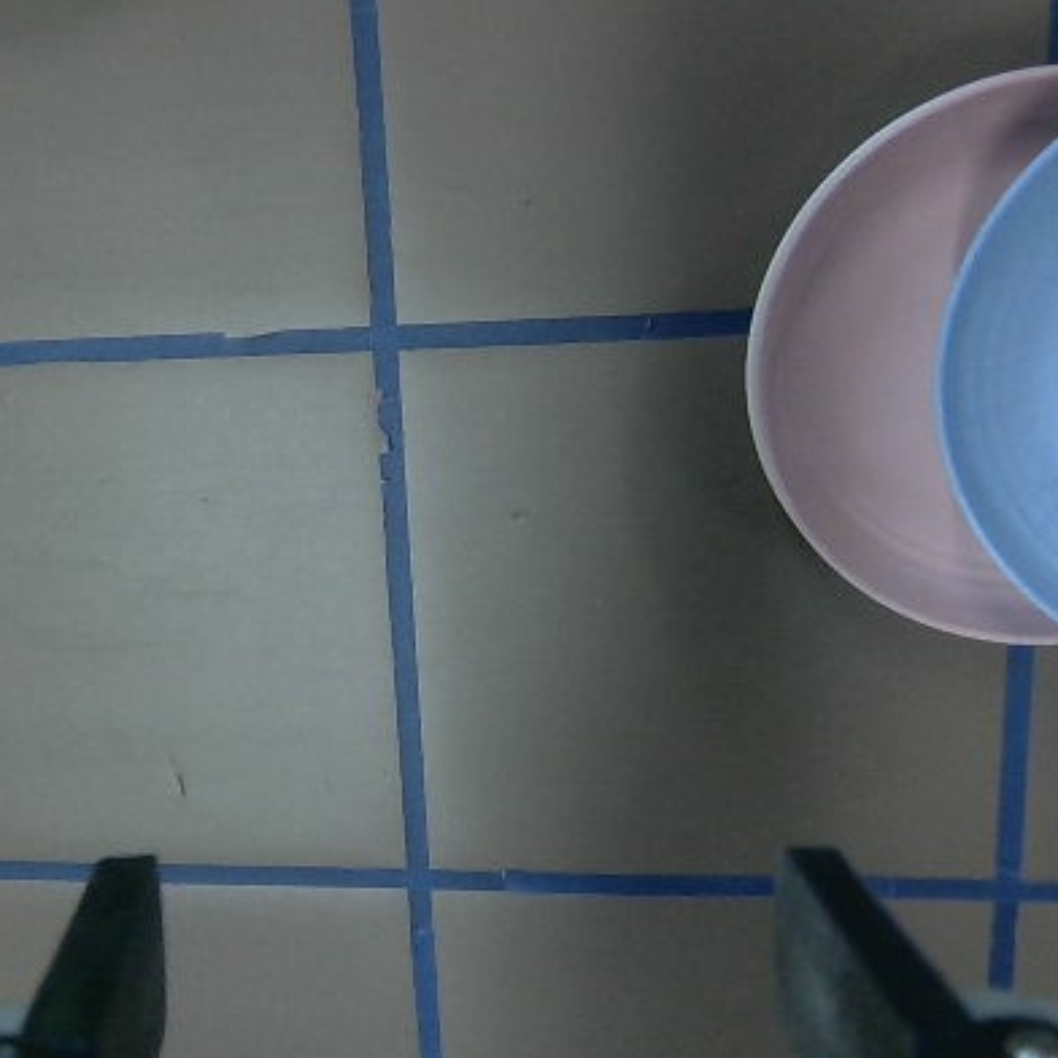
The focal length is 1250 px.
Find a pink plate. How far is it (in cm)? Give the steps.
Location: (865, 265)
Endpoints: (894, 608), (966, 86)
Size in the image = √((966 - 894)² + (608 - 86)²) = 527 px
Real size ≈ 18.2 cm
Distance from the camera = focal length × real size / size in the image = 1250 × 18.2 / 527 = 43.2 cm
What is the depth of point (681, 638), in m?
0.502
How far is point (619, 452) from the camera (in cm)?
48.7
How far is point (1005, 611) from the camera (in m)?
0.460
